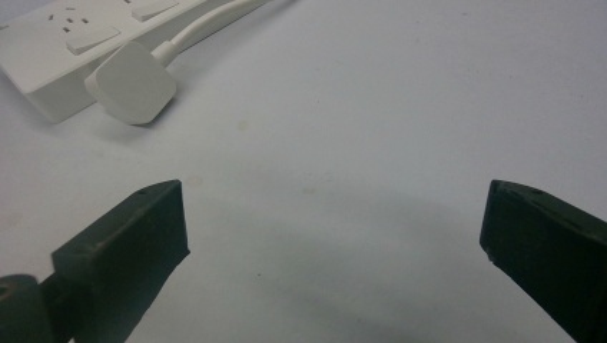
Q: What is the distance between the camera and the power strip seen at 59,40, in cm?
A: 19.2 centimetres
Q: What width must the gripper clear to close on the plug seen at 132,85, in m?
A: 0.038 metres
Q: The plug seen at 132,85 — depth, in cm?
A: 16.7 centimetres
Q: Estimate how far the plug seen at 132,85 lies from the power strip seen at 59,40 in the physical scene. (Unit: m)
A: 0.074 metres
